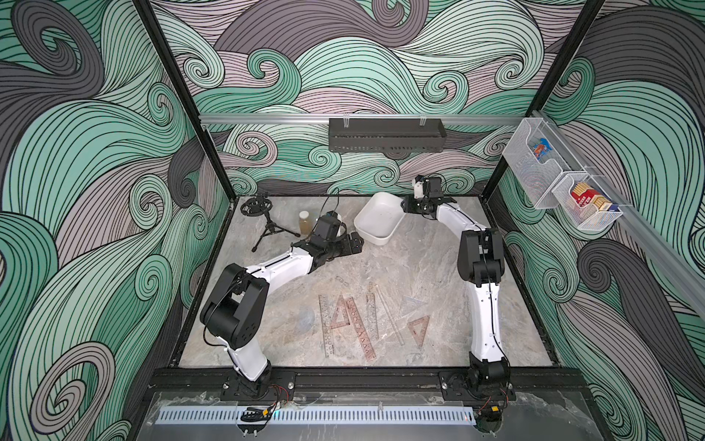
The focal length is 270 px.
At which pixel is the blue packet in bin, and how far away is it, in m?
(543, 146), 0.851 m
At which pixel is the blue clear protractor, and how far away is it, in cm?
(306, 316), 88.3 cm
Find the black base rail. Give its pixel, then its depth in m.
(163, 379), 0.763 m
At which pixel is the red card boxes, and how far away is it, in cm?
(584, 193), 67.8 cm
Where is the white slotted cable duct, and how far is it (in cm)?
(451, 415), 71.2 cm
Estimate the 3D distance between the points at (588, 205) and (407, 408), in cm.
69.3
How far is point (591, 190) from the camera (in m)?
0.67
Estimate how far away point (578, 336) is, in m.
0.78
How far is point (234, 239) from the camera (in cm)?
108.2
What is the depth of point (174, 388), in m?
0.75
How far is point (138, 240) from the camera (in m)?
0.72
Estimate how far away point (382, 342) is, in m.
0.83
